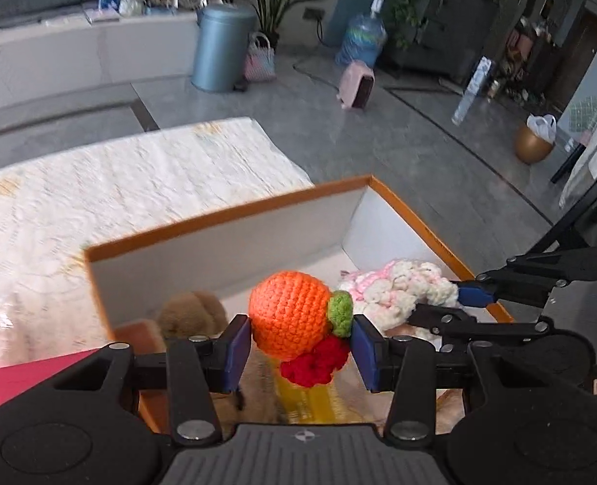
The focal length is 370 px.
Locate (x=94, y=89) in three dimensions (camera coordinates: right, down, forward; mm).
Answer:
(-888, -661, 1302)

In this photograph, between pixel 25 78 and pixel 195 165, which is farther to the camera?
pixel 25 78

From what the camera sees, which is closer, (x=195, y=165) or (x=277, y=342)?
(x=277, y=342)

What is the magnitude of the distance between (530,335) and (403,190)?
1.27 meters

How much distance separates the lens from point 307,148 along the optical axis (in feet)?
4.50

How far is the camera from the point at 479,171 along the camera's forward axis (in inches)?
66.94

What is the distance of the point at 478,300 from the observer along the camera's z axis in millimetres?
221

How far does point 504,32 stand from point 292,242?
4099mm

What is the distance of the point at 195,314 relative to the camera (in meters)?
0.24

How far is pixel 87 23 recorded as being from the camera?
111.4 cm

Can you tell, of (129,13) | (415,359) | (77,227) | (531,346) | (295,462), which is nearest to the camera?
(295,462)

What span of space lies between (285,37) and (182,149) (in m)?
1.88

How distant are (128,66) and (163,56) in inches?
6.65

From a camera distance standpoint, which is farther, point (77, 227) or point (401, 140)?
point (401, 140)

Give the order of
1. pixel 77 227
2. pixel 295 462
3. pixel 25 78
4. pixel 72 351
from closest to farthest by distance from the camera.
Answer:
pixel 295 462
pixel 72 351
pixel 77 227
pixel 25 78

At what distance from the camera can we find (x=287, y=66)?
1950 mm

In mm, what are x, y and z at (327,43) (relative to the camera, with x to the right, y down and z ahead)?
(190, -1335, 2192)

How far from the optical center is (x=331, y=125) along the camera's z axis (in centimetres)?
156.8

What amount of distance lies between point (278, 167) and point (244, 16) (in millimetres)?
1146

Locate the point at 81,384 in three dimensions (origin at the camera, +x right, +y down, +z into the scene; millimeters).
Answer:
(-52, 34, 72)

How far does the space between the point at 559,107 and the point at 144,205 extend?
16.644 feet

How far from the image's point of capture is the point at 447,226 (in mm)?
1287

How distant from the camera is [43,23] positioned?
1051 millimetres
